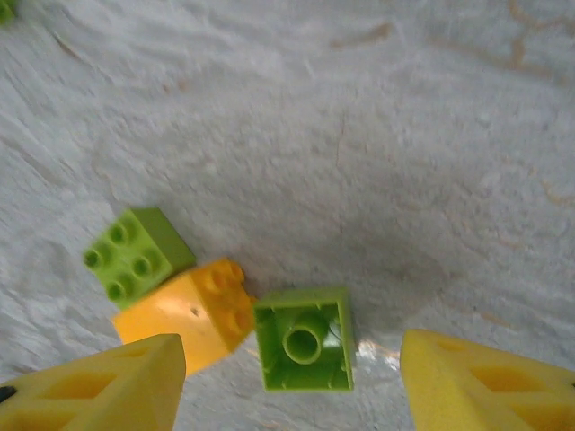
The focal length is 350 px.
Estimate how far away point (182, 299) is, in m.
0.119
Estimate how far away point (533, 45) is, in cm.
11.7
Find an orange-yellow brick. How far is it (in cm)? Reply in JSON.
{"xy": [202, 305], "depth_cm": 11.8}
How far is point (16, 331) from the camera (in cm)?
18.2
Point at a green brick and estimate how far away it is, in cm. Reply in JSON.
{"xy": [140, 250], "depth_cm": 13.7}
